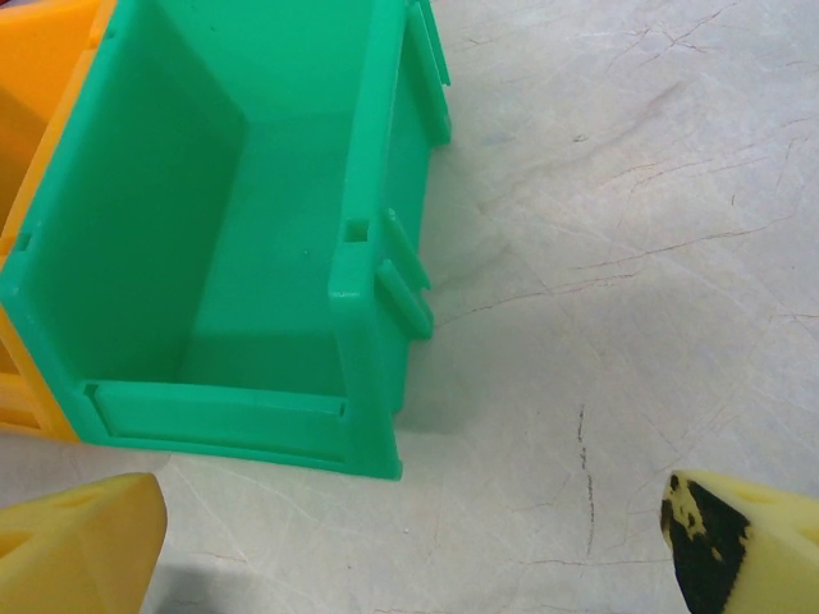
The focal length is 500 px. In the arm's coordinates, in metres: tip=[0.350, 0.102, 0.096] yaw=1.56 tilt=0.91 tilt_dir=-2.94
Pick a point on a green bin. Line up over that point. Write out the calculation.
Green bin: at (371, 294)
Spot straight below the gripper: (478, 512)
Gap right in the image: about -0.012 m
Gap up in the image: about 0.047 m
Image right, in the arm's axes = (cos(yaw), sin(yaw)) = (cos(1.56), sin(1.56)) = (0.011, 1.000)
Image up, in the arm's axes = (-sin(yaw), cos(yaw)) = (-1.000, 0.011)
Move = gap right * image right + gap up * image up = -0.012 * (0.011, 1.000) + 0.047 * (-1.000, 0.011) = (-0.047, -0.011) m
Target = tip + move = (0.350, 0.102) + (-0.047, -0.011) = (0.303, 0.091) m
Length of the move = sqrt((-0.047)^2 + (-0.011)^2) = 0.048 m
Lined up to begin with (within 0.02 m)? 0.048 >= 0.02, so no
